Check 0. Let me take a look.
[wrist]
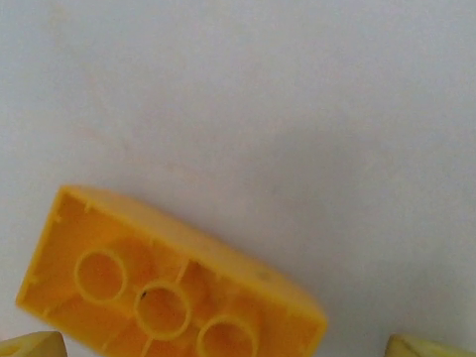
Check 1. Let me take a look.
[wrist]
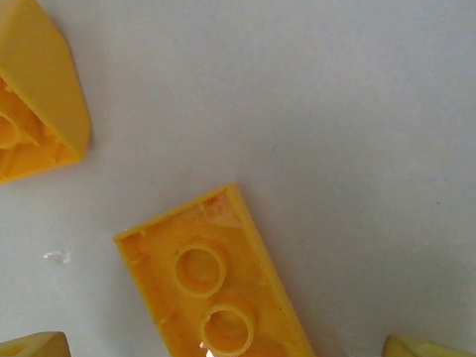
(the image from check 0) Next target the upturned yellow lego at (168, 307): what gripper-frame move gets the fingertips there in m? 0.013 to the left, 0.014 up and 0.001 back
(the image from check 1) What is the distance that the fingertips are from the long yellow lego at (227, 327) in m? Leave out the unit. 0.006
